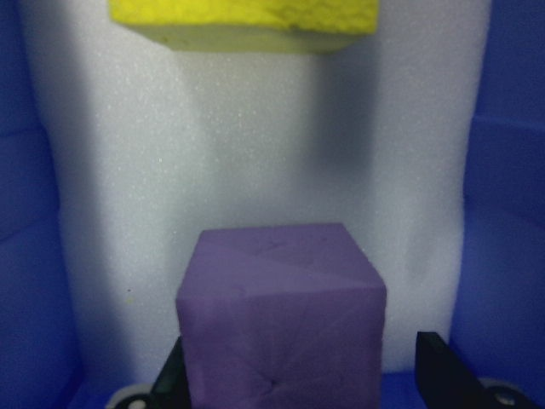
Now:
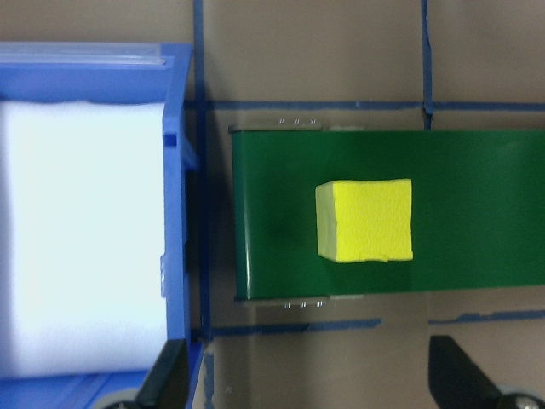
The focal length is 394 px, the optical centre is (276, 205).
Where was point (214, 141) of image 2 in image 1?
out of view
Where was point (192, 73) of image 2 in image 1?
out of view
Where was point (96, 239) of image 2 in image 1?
[278, 114]
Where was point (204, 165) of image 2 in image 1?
out of view
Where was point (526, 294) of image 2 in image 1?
out of view
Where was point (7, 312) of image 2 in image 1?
[100, 271]
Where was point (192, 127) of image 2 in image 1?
out of view
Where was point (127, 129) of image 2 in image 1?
out of view
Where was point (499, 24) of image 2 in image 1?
out of view
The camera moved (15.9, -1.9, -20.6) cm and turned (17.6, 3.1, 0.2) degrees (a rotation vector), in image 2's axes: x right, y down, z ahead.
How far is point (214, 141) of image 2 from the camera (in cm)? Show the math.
In image 1: out of view, so can't triangulate
Depth ≈ 40.6 cm
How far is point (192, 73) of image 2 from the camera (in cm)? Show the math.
In image 1: out of view, so can't triangulate
Depth ≈ 40.5 cm
